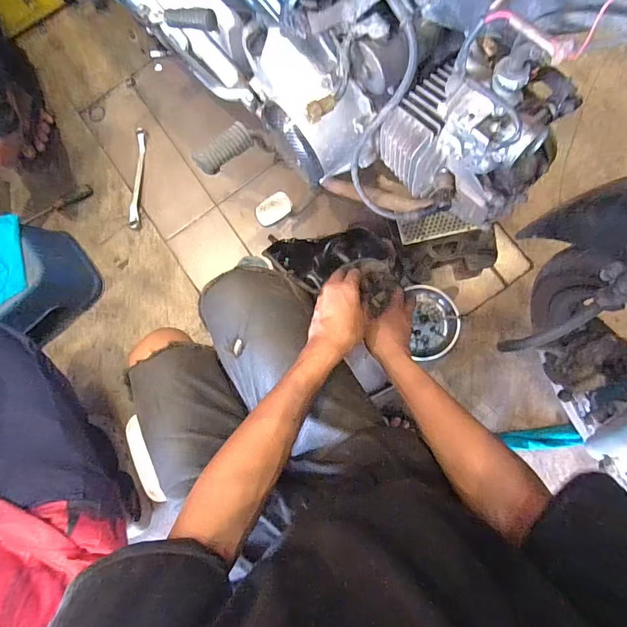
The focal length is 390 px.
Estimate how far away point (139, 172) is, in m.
0.921
